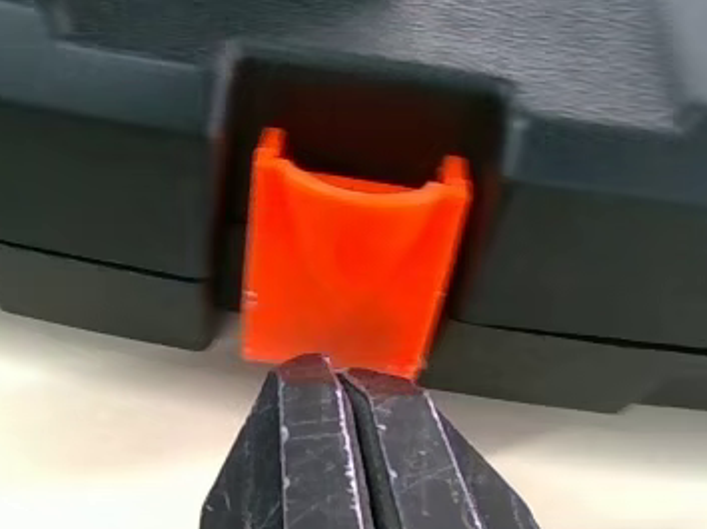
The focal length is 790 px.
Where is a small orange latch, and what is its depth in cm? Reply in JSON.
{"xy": [350, 258], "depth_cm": 10.6}
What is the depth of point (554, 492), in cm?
13.4
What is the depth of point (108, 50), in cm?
10.2
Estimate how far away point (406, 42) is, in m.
0.105
